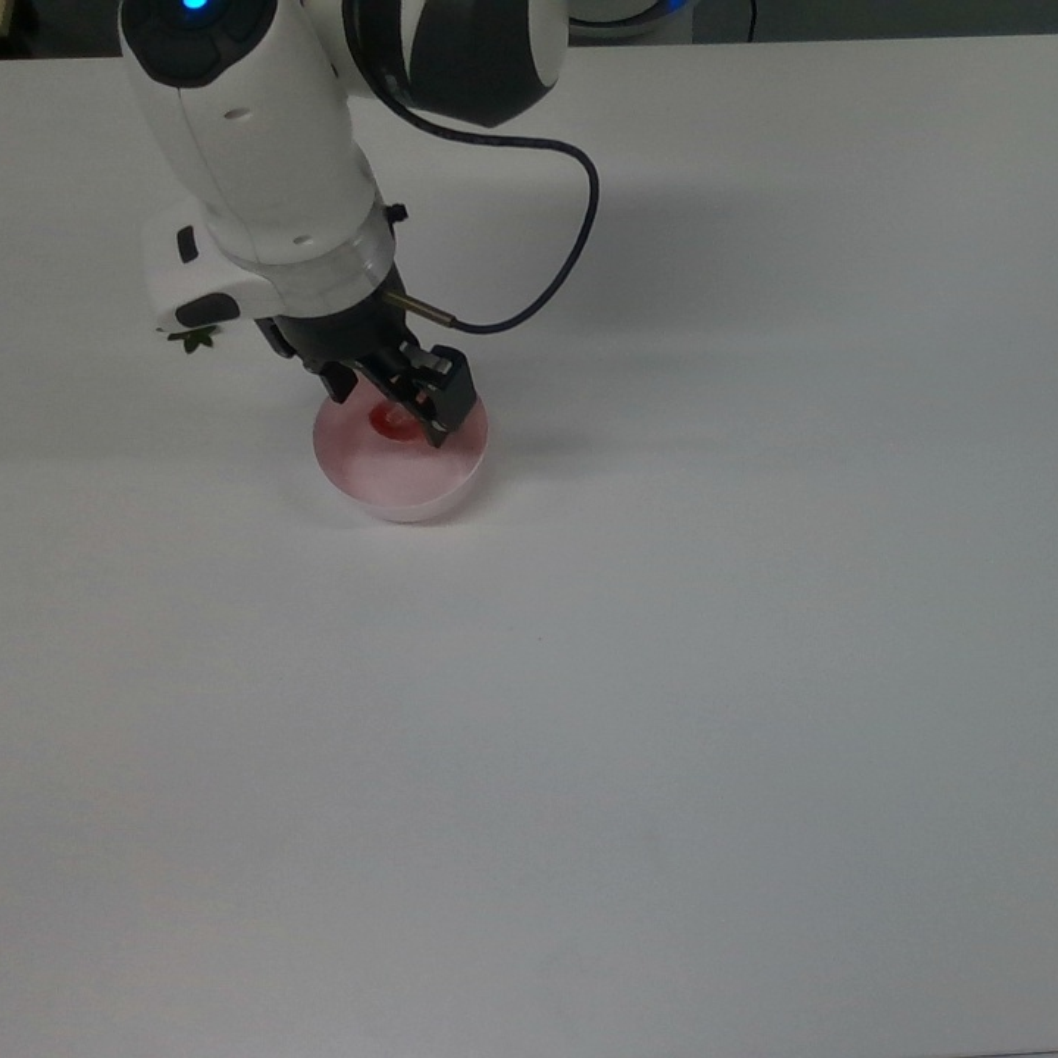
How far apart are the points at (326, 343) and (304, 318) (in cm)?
2.1
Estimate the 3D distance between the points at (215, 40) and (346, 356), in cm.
22.1
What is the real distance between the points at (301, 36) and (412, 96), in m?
0.081
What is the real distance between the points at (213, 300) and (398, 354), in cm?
12.0
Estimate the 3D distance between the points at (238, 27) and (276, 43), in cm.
1.6
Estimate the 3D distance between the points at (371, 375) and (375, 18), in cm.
22.8
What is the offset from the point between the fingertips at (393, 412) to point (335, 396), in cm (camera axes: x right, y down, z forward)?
-3.6, -1.0, -0.6
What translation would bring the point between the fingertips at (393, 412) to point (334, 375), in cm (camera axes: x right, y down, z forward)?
-3.4, -2.2, -1.9
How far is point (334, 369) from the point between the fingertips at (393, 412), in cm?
4.7
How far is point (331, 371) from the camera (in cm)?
84.8
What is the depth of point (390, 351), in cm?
76.0
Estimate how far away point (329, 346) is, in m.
0.728
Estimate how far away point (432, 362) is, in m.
0.767
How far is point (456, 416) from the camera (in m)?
0.800
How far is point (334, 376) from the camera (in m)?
0.854
